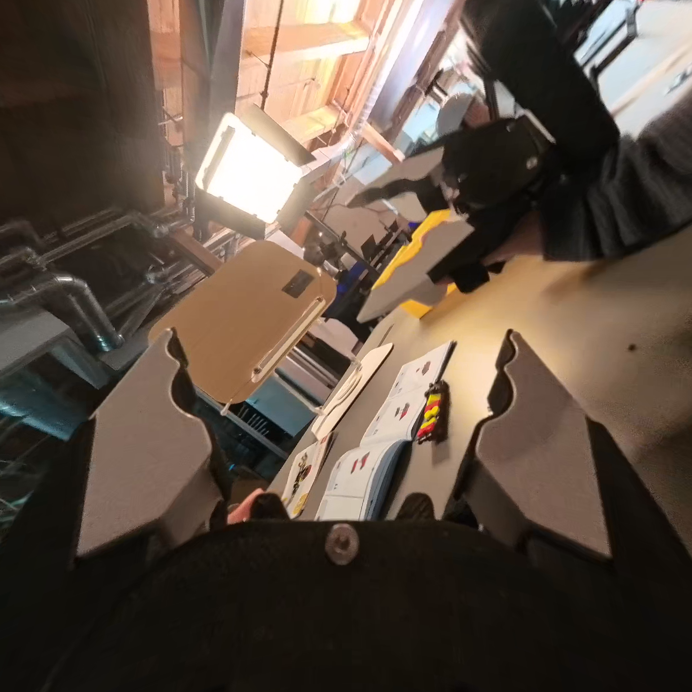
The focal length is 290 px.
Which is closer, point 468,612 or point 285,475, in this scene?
point 468,612

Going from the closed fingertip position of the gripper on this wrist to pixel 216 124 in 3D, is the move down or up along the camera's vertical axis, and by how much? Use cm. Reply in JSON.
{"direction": "up", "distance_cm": 187.1}

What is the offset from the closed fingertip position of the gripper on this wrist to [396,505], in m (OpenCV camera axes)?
(0.038, 0.136, 0.067)

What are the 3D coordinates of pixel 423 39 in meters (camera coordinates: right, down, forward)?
(1.268, -5.028, 4.762)

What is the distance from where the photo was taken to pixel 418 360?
0.38m

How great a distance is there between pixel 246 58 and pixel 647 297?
4.15 metres

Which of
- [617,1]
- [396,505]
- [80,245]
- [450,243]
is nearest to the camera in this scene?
[450,243]

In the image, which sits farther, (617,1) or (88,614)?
(617,1)

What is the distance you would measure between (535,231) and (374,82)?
6.47 m

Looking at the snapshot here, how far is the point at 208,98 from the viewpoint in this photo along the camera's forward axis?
2252mm

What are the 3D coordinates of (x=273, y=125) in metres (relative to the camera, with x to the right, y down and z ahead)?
(-0.197, -0.599, 0.789)

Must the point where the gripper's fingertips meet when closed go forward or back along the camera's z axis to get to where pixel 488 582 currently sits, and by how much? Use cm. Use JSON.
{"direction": "back", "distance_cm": 10.6}

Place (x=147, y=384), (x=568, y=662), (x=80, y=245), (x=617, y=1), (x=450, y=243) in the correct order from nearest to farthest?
1. (x=568, y=662)
2. (x=147, y=384)
3. (x=450, y=243)
4. (x=617, y=1)
5. (x=80, y=245)

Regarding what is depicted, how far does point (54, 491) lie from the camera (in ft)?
0.20

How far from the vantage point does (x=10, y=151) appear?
196.8 cm

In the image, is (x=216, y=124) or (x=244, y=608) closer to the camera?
(x=244, y=608)

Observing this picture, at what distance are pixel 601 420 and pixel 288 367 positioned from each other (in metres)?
4.53

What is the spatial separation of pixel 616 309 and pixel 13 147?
3.28 meters

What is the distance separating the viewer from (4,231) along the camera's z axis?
2093 mm

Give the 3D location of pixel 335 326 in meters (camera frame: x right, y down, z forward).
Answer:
(-0.164, -0.288, 4.343)

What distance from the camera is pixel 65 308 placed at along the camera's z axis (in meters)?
2.62

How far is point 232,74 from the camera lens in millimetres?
2266

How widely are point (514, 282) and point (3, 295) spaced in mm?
3184

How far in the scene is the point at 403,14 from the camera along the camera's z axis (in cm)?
422.2

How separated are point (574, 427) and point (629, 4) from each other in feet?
6.71

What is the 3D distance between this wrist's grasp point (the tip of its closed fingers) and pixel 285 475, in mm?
506

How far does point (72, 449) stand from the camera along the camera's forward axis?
7.0 cm
